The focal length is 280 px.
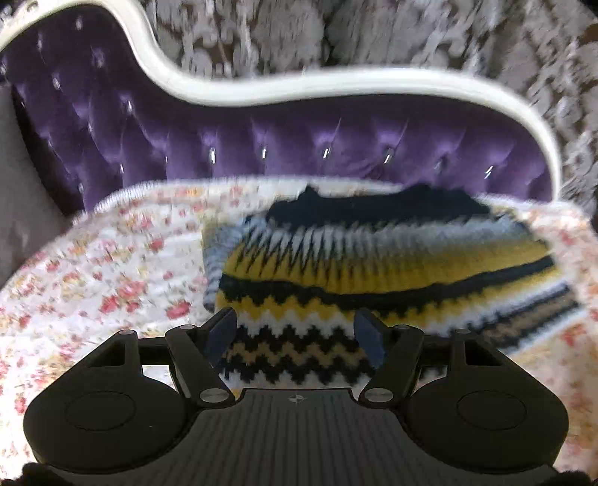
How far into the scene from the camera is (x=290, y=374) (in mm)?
173

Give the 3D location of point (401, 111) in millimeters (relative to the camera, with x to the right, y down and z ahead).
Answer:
(150, -196, 339)

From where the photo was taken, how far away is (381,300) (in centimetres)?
21.5

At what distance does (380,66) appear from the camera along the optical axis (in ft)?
1.119

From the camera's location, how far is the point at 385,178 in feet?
1.262

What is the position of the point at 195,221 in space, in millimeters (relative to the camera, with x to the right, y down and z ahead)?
(-129, -36, 340)

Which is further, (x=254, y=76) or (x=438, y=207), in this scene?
(x=254, y=76)

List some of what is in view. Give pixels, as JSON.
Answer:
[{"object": "sweater", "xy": [373, 269]}]

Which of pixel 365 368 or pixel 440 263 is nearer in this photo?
pixel 365 368

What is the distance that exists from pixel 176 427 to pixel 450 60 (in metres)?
0.498

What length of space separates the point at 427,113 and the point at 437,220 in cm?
16.4

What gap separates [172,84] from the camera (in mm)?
376

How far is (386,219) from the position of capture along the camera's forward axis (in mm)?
306

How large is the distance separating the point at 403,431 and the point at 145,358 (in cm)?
8.4

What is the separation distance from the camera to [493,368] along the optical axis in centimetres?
6.1

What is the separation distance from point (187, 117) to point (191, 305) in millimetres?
318

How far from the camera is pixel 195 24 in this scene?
12.30 inches

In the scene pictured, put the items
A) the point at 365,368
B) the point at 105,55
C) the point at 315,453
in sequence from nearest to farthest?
the point at 315,453, the point at 365,368, the point at 105,55
